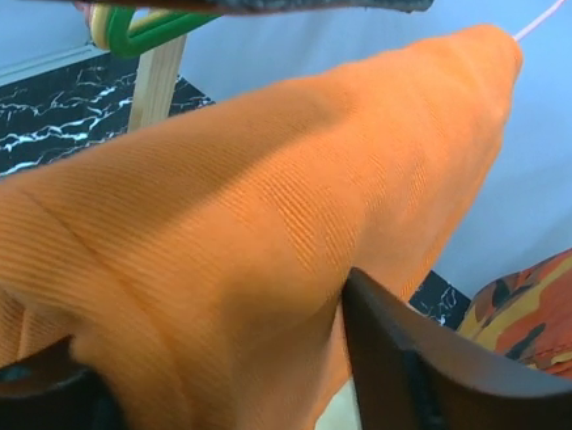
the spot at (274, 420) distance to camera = 129 millimetres
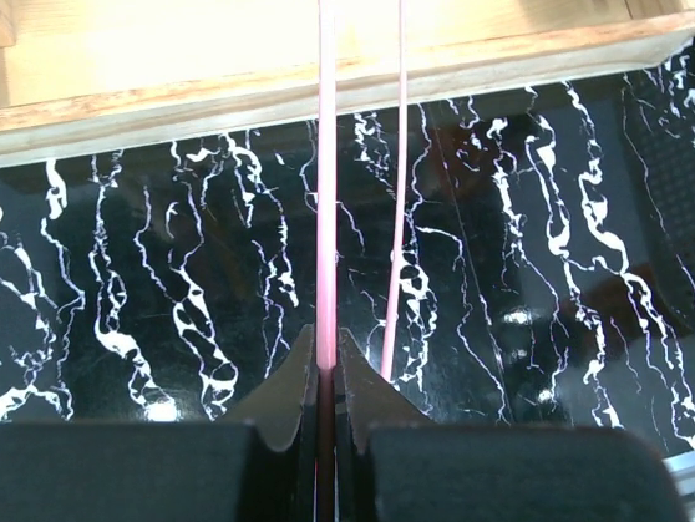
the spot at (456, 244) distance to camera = 383 millimetres
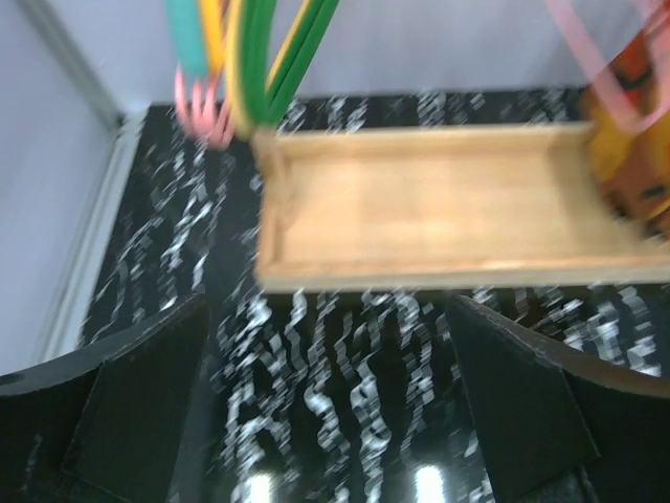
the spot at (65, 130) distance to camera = 637 millimetres
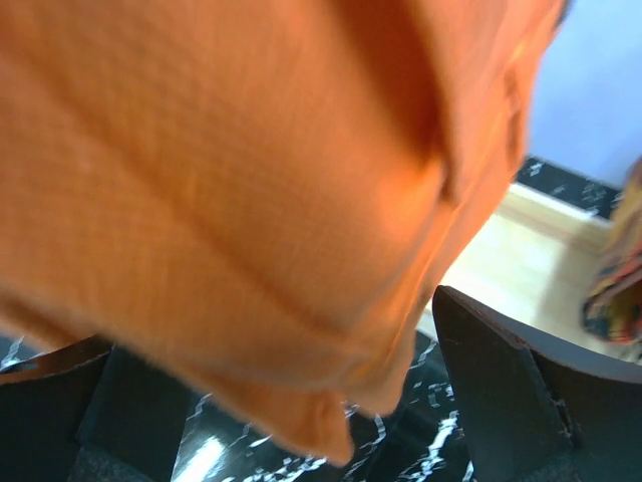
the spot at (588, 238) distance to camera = 495 millimetres
